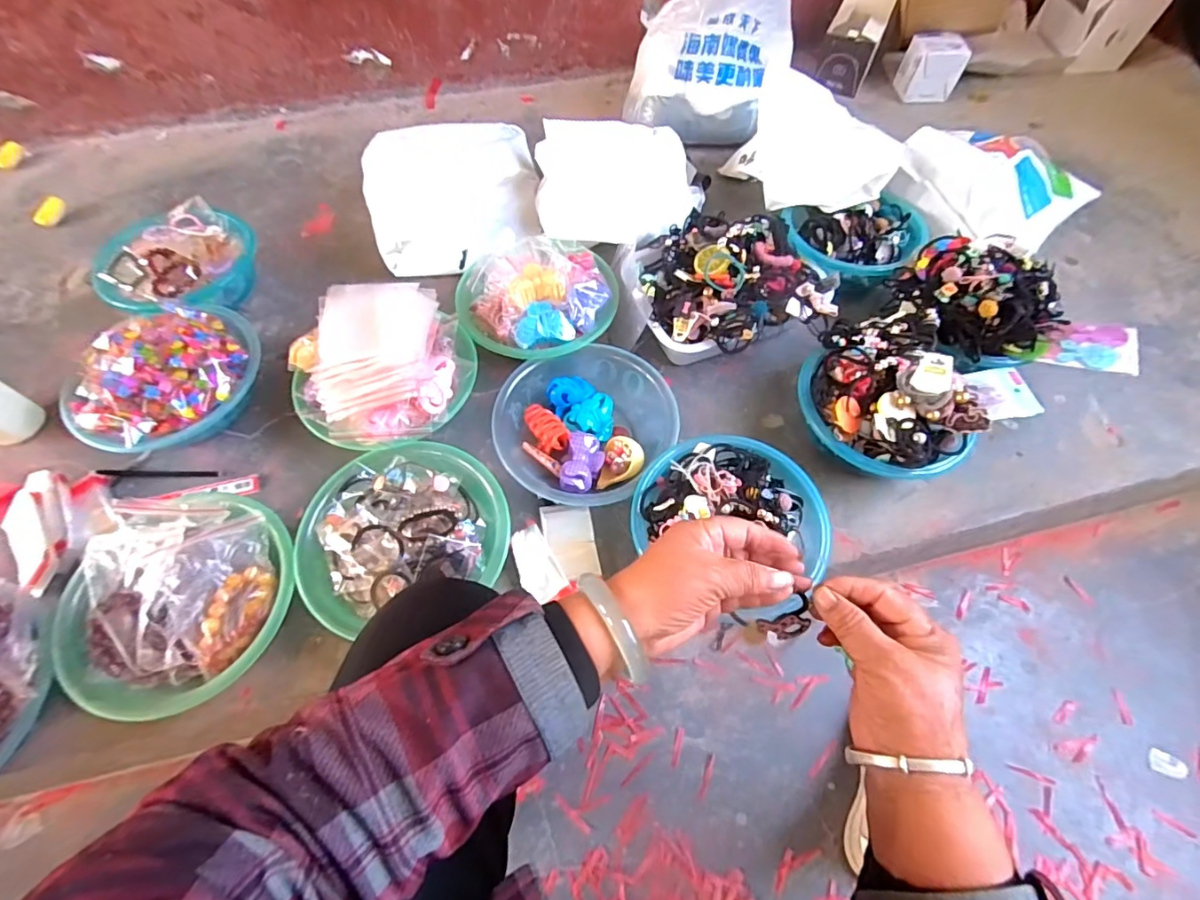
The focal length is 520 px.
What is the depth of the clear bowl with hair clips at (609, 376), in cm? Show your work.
Edges: (491, 425), (680, 425)
Actual span: about 25.9 cm
Apparent span = 680 - 491 = 189 px
Depth = focal length * actual span / apparent span = 520 * 25.9 / 189 = 71.3 cm
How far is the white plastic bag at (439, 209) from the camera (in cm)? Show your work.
Edges: (362, 194), (536, 194)
Actual span: about 30.2 cm
Apparent span = 536 - 362 = 174 px
Depth = focal length * actual span / apparent span = 520 * 30.2 / 174 = 90.3 cm
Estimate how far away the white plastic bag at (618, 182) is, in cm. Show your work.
Edges: (536, 191), (703, 191)
Actual span: about 28.7 cm
Apparent span = 703 - 536 = 167 px
Depth = focal length * actual span / apparent span = 520 * 28.7 / 167 = 89.4 cm
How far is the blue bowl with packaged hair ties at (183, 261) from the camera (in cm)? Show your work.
Edges: (93, 258), (256, 258)
Actual span: about 25.7 cm
Apparent span = 256 - 93 = 163 px
Depth = focal length * actual span / apparent span = 520 * 25.7 / 163 = 82.0 cm
